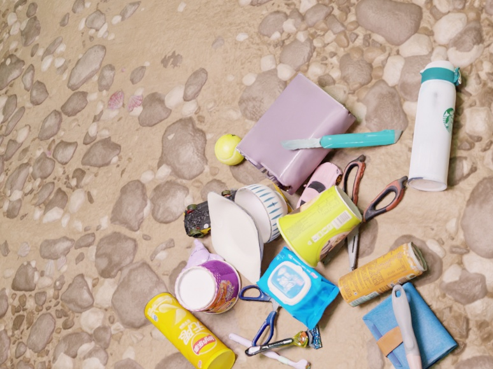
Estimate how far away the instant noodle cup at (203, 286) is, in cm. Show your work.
Opposite edges: (174, 286), (240, 286)
Physical size parallel to the image plane ~ 12.6 cm
Size in pixels = 240 - 174 = 66 px
Focal length ~ 580 px
Distance = focal length * physical size / size in pixels = 580 * 12.6 / 66 = 110.7 cm
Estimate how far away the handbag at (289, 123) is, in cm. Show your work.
Opposite edges: (330, 94), (264, 174)
Physical size parallel to the image plane ~ 19.9 cm
Size in pixels = sqrt((330 - 264)**2 + (174 - 94)**2) = 104 px
Distance = focal length * physical size / size in pixels = 580 * 19.9 / 104 = 111.0 cm
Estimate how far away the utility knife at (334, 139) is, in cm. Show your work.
Opposite edges: (283, 146), (400, 136)
Physical size parallel to the image plane ~ 21.4 cm
Size in pixels = sqrt((400 - 283)**2 + (146 - 136)**2) = 117 px
Distance = focal length * physical size / size in pixels = 580 * 21.4 / 117 = 106.1 cm
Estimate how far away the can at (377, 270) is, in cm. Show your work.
Opposite edges: (341, 294), (422, 254)
Physical size parallel to the image plane ~ 15.3 cm
Size in pixels = sqrt((422 - 341)**2 + (294 - 254)**2) = 90 px
Distance = focal length * physical size / size in pixels = 580 * 15.3 / 90 = 98.6 cm
